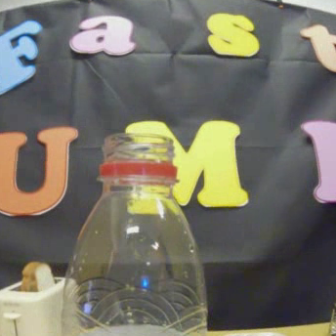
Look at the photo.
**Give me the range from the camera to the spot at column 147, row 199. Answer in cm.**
10.6 centimetres

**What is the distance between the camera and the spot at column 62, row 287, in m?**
0.630 metres

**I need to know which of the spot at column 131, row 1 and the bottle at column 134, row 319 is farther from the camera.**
the spot at column 131, row 1

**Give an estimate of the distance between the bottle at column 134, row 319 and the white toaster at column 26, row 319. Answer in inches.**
22.1 inches

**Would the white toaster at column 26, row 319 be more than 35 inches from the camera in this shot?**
no

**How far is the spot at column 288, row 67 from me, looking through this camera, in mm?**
1025 millimetres

